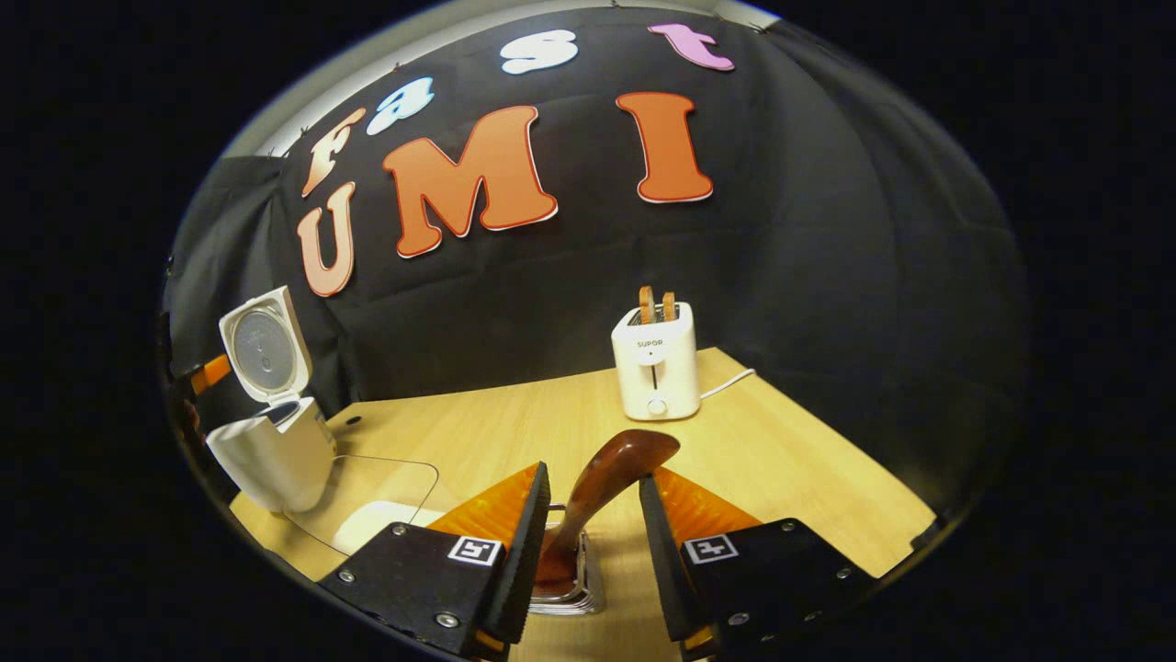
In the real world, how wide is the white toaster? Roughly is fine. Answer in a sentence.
The breadth of the white toaster is about 0.12m.
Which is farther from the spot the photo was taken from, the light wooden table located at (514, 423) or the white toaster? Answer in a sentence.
Of the pair the light wooden table and the white toaster, the one farther out is the light wooden table.
